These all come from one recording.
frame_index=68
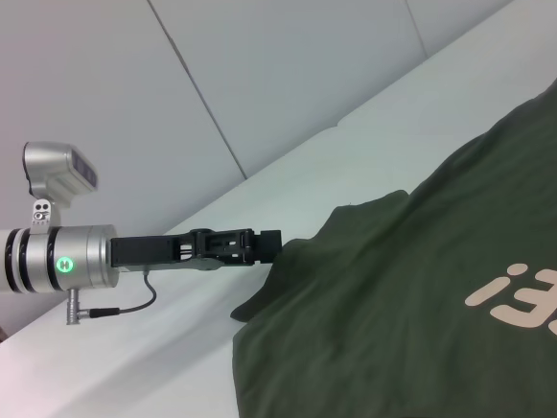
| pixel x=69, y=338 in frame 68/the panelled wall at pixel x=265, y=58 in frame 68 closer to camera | pixel x=69, y=338 in frame 68 |
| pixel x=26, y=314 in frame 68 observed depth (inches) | 31.6 |
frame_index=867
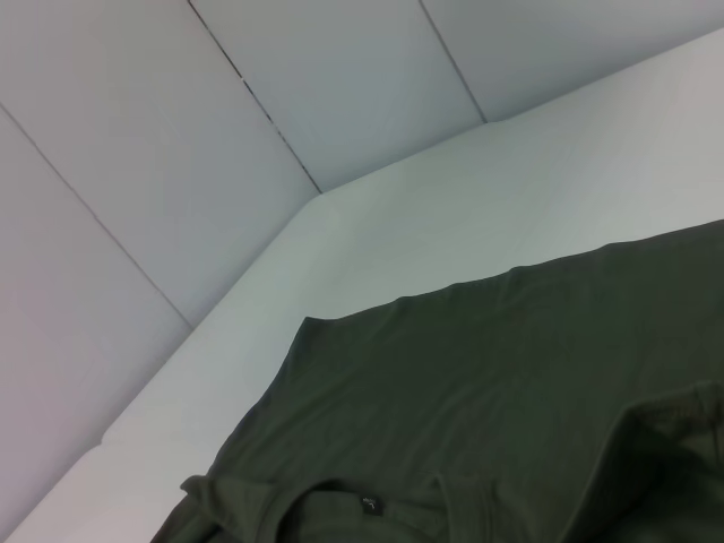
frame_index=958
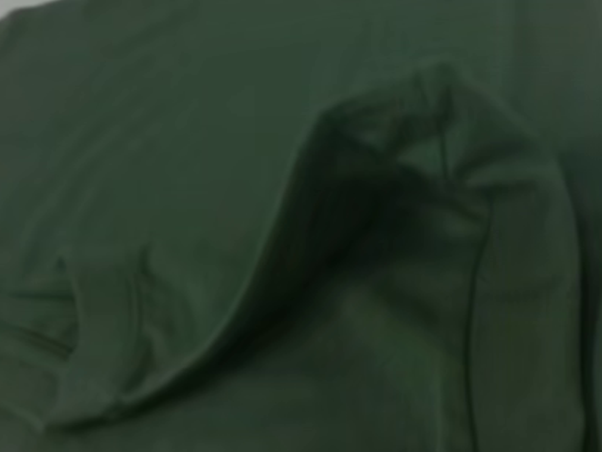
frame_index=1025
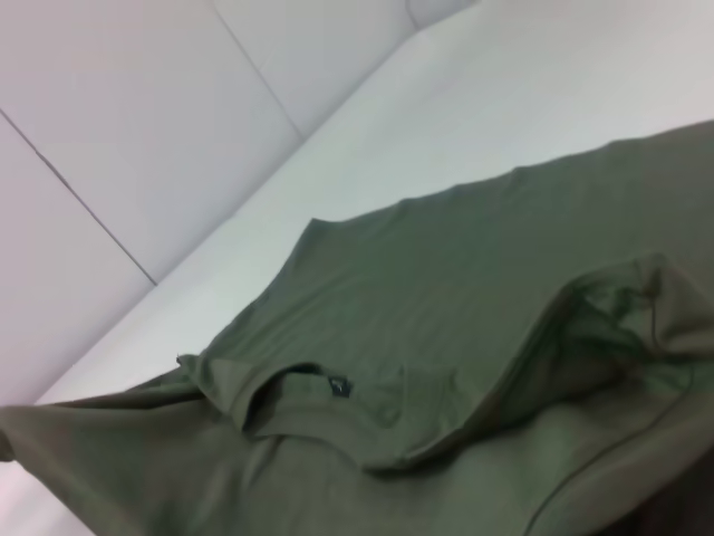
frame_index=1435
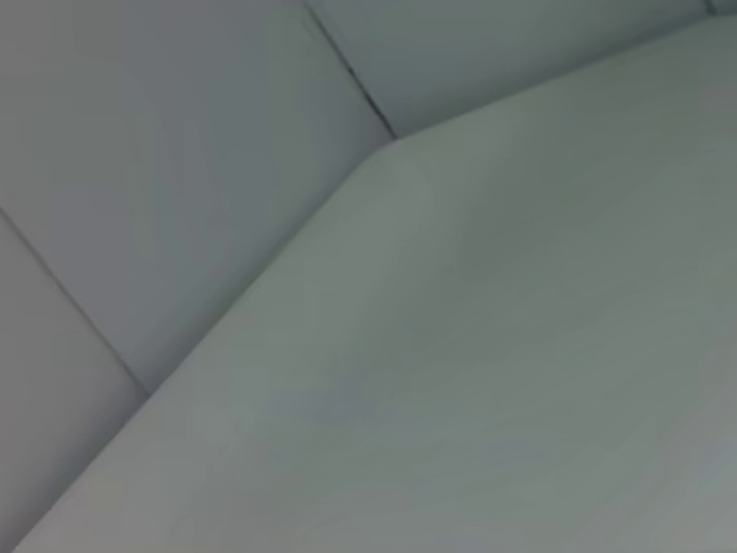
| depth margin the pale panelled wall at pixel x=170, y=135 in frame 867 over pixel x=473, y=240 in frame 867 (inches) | 14.2 |
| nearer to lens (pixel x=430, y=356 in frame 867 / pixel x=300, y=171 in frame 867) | pixel x=430, y=356 in frame 867 |
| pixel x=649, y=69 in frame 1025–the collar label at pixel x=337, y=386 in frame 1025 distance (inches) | 15.6 |
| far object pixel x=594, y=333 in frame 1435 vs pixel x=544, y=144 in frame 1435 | pixel x=544, y=144 in frame 1435 |
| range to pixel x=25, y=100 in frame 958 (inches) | 20.8 |
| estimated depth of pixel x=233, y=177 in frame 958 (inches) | 15.2 |
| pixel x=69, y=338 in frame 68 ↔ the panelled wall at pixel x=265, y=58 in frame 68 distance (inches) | 18.9 |
